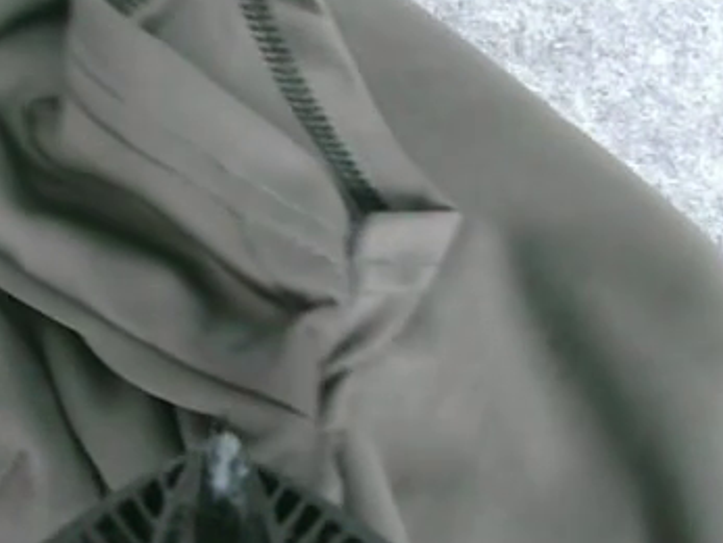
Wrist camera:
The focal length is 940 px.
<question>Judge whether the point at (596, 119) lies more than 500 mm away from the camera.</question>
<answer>No.</answer>
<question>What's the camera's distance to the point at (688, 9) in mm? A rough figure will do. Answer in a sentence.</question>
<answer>From the lens, the point at (688, 9) is about 252 mm away.</answer>
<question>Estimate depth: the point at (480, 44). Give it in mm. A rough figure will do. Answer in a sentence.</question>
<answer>The estimated depth of the point at (480, 44) from the camera is 232 mm.</answer>
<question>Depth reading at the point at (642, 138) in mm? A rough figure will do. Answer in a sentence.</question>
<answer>Measured from the camera, the point at (642, 138) is 233 mm away.</answer>
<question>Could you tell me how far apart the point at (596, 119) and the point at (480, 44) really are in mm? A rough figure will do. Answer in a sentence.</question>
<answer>Going straight from the point at (596, 119) to the point at (480, 44) covers 33 mm.</answer>
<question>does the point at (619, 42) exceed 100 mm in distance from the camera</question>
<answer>Yes.</answer>
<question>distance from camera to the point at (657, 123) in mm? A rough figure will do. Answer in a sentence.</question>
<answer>Measured from the camera, the point at (657, 123) is 236 mm away.</answer>
